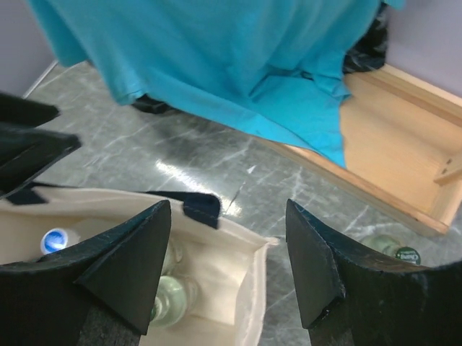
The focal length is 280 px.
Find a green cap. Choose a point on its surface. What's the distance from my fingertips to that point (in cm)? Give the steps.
Where the fingertips would meet: at (226, 206), depth ≈ 14.9 cm
Green cap: at (406, 254), depth ≈ 32.0 cm
Ahead = object depth − fingertip depth = 32.0 − 14.9 = 17.1 cm
Right of the fingertips ≈ 19.9 cm
Down from the fingertips ≈ 7.6 cm
Total distance = √(ahead² + right² + down²) = √(17.1² + 19.9² + 7.6²) = 27.3 cm
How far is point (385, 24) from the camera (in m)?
0.442
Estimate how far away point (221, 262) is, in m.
0.491
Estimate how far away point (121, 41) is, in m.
0.330
